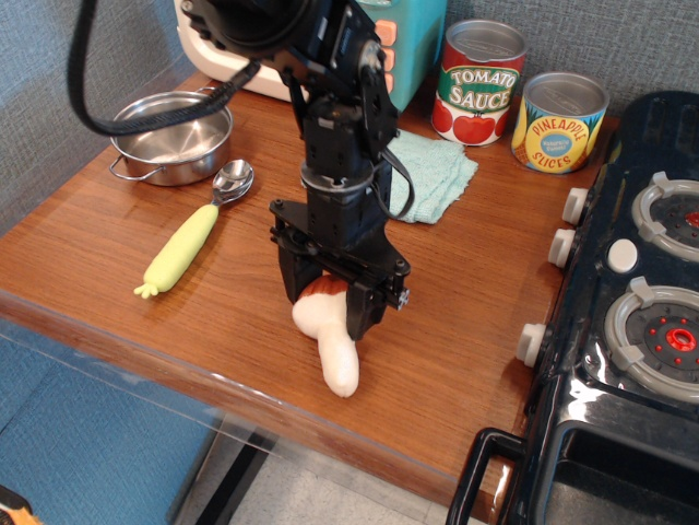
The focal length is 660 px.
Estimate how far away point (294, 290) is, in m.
0.426
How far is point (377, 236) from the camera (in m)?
0.388
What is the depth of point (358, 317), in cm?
39.3
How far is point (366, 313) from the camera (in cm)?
38.7
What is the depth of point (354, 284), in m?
0.382
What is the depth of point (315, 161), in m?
0.351
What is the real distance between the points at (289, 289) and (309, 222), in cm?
6.3
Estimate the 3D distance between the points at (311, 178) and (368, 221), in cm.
5.1
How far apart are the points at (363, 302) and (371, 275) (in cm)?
1.7
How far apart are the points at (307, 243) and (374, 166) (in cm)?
7.3
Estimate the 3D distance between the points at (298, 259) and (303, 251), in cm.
0.6
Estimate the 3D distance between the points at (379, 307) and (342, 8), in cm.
19.0
